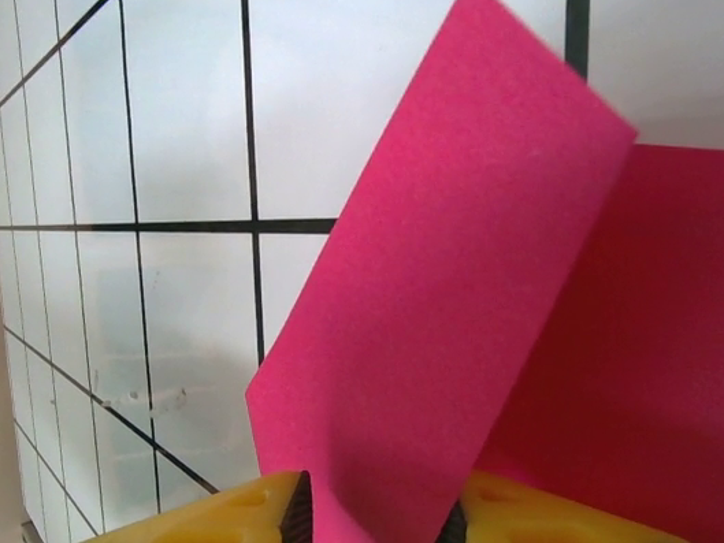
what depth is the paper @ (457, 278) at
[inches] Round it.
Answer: 3 inches.
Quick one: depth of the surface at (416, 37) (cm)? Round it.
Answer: 11 centimeters.
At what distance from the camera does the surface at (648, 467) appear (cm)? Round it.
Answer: 8 centimeters.
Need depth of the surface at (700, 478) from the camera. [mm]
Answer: 72 millimeters.
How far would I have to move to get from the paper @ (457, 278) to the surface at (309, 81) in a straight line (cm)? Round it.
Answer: 8 centimeters.
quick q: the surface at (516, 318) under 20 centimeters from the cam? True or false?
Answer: True.
